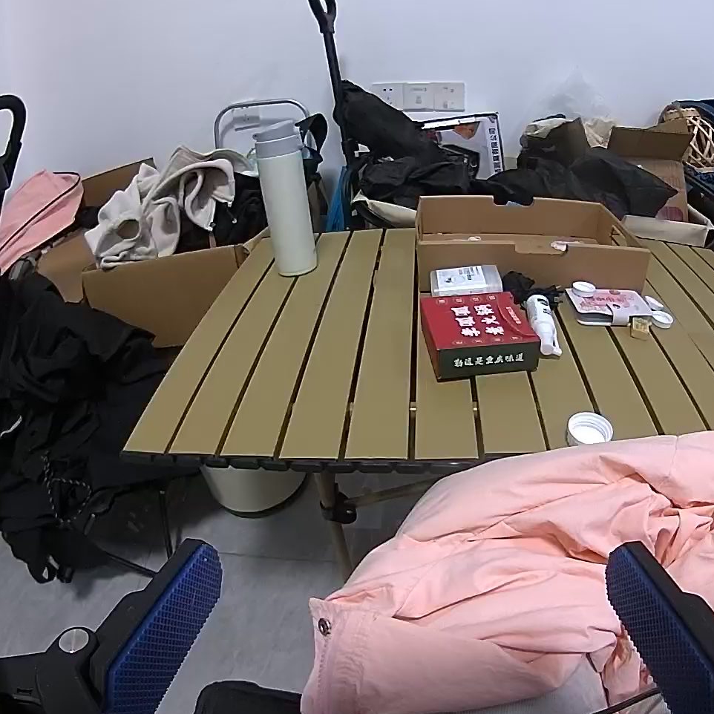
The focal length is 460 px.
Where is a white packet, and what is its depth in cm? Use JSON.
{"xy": [465, 281], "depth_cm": 50.5}
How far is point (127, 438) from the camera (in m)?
0.683
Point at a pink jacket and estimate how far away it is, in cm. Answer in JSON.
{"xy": [548, 556], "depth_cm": 25.7}
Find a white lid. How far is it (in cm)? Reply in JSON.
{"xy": [589, 427], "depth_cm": 38.5}
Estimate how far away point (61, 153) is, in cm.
101.5
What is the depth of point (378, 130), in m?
0.892
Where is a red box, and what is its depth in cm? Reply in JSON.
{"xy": [478, 335], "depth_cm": 43.8}
